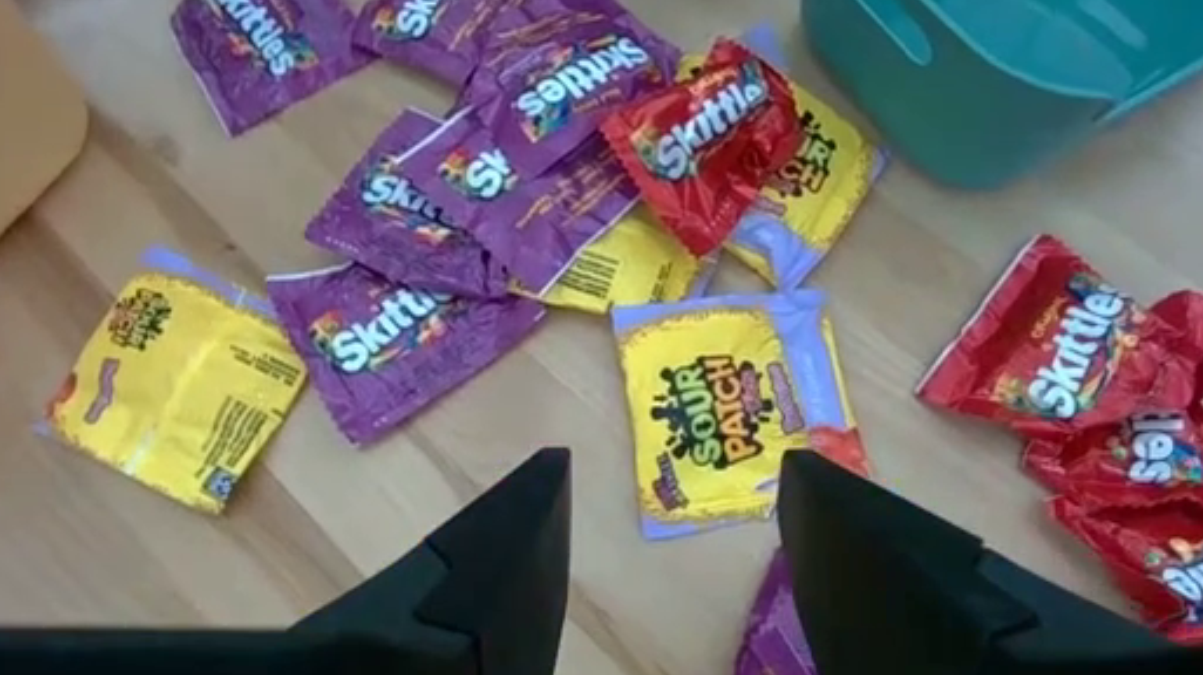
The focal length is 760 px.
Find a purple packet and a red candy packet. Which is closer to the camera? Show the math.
Purple packet: pixel (263, 24), depth: about 32.8 cm
Red candy packet: pixel (707, 137), depth: about 26.0 cm
Comparison: 26.0 < 32.8
Closer: red candy packet
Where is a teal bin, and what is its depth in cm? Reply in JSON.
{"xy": [1004, 29], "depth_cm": 31.8}
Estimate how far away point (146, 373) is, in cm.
27.1
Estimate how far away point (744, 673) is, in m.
0.23
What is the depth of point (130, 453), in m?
0.26
